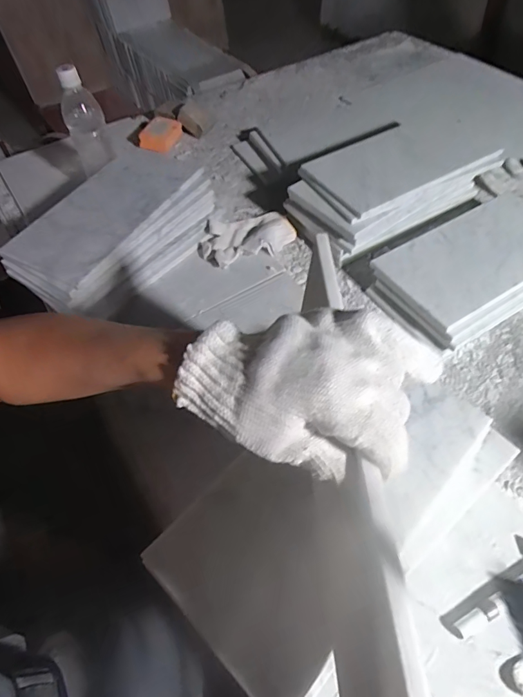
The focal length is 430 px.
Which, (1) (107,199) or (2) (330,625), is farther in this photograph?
(1) (107,199)

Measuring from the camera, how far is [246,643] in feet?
1.019

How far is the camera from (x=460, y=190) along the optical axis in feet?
2.445

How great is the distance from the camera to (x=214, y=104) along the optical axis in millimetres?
1058

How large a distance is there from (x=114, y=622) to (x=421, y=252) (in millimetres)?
643

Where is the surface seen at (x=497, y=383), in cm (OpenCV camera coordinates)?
(31.3, 4.7, 56.5)

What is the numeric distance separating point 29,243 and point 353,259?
499 mm

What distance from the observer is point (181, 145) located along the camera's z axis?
0.908 metres

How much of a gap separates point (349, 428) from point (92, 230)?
0.553m

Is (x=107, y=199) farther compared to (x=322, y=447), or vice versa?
(x=107, y=199)

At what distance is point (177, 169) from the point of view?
739mm

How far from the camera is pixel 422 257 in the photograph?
2.075ft

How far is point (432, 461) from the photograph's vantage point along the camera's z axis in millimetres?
385

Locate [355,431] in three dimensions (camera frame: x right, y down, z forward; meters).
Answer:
(0.047, 0.042, 0.215)

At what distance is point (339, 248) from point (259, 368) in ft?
1.561

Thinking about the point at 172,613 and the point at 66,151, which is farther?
the point at 66,151

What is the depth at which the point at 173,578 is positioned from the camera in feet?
1.115

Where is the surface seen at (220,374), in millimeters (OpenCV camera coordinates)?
(-23, 15, 240)

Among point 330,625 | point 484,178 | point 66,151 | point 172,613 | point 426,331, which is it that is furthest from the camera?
point 66,151

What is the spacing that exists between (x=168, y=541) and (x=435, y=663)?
0.879 ft

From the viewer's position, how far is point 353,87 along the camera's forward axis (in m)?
1.063

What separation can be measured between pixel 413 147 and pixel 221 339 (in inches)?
25.98

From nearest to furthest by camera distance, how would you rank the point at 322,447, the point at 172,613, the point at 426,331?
the point at 322,447, the point at 172,613, the point at 426,331
